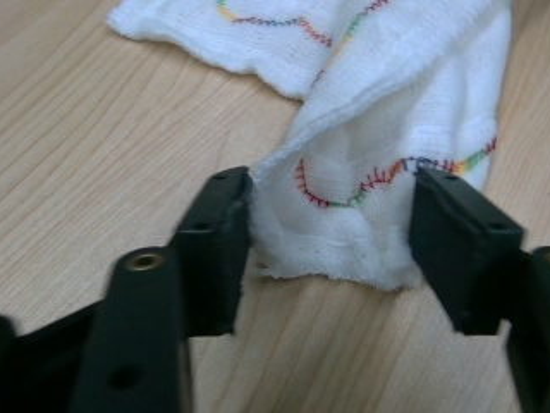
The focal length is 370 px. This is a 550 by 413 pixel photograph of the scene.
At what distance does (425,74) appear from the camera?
0.100 m

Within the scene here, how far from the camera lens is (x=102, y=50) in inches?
5.94

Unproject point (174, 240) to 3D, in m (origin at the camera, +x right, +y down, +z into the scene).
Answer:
(-0.019, 0.006, 0.074)

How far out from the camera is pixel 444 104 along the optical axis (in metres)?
0.100

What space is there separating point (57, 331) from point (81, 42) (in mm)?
131

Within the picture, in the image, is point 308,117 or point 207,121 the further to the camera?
point 207,121

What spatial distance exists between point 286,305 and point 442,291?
0.151 feet

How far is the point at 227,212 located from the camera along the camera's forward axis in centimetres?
7.9

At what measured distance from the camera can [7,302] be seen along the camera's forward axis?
0.373ft

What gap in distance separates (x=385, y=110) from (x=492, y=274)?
0.166ft

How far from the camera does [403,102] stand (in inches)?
3.88

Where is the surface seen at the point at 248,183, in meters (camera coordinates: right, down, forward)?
(-0.006, -0.006, 0.094)

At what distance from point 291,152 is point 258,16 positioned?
8.4cm

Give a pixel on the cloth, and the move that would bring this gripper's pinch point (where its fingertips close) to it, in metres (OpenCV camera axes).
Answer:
[354,207], offset (0.002, -0.006, -0.012)

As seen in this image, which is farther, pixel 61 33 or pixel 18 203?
pixel 61 33

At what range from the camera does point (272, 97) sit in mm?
139

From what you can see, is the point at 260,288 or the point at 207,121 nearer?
the point at 260,288

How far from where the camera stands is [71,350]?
64mm
